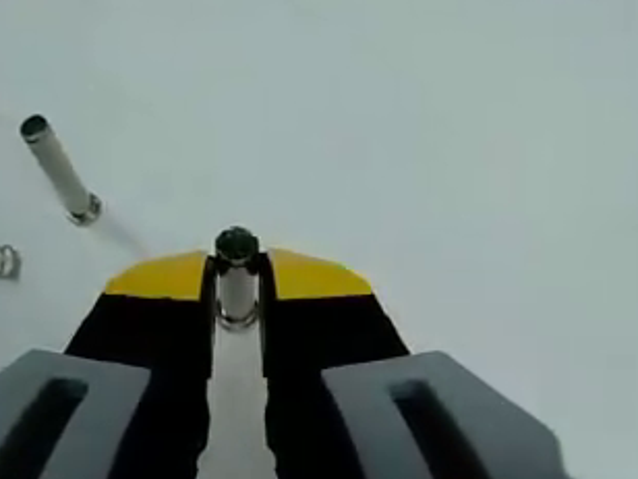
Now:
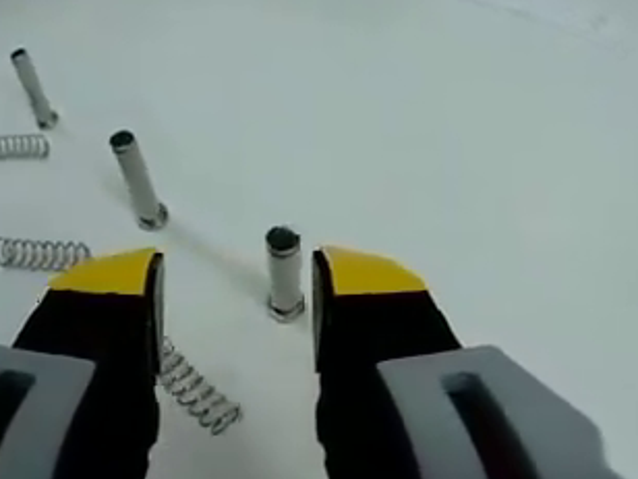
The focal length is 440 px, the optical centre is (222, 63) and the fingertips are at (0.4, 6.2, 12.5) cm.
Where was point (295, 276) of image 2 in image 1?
[249, 284]
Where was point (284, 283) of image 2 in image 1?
[238, 291]
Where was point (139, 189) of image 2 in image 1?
[62, 180]
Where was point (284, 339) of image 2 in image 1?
[236, 345]
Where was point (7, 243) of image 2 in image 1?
out of view
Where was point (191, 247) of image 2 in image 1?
[125, 242]
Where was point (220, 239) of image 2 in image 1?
[156, 232]
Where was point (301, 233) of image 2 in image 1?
[256, 235]
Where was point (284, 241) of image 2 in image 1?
[242, 247]
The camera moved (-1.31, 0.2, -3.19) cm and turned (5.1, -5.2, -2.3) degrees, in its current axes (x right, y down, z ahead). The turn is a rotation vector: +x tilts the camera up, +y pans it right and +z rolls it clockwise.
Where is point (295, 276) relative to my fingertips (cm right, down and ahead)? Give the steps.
Same point in image 1: (249, 284)
Lens distortion: large, but it mostly cancels out here
Corrected for the turn = (249, 284) rotated by (-5.1, 5.2, 2.3) degrees = (282, 340)
Parallax in y = 340 - 276 = 64 px
Pixels from centre = 340 - 63 = 277 px
Depth = (focal length * move down - pixels from centre * move ahead) / parallax = (440 * 0.2 - 277 * (-3.19)) / 64 = (88 - (-883.63)) / 64 = 971.63 / 64 = 15.2 cm
Right of the camera ~ 2.8 cm
Down from the camera ~ 8.2 cm
From the fingertips = (right, down, depth) - fingertips = (2.8, 8.2, 15.2) - (0.4, 6.2, 12.5) = (2.4, 2.0, 2.7) cm
Between the fingers? no
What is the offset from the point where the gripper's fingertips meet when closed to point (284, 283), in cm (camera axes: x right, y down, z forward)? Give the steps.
Same point in image 1: (238, 291)
Lens distortion: large, but it mostly cancels out here
Corrected for the turn = (238, 291) rotated by (-5.1, 5.2, 2.3) degrees = (270, 346)
Parallax in y = 346 - 283 = 63 px
Pixels from centre = 346 - 63 = 283 px
Depth = (focal length * move down - pixels from centre * move ahead) / parallax = (440 * 0.2 - 283 * (-3.19)) / 63 = (88 - (-902.77)) / 63 = 990.77 / 63 = 15.7 cm
Right of the camera ~ 2.5 cm
Down from the camera ~ 8.7 cm
From the fingertips = (right, down, depth) - fingertips = (2.5, 8.7, 15.7) - (0.4, 6.2, 12.5) = (2.1, 2.5, 3.2) cm
Between the fingers? no
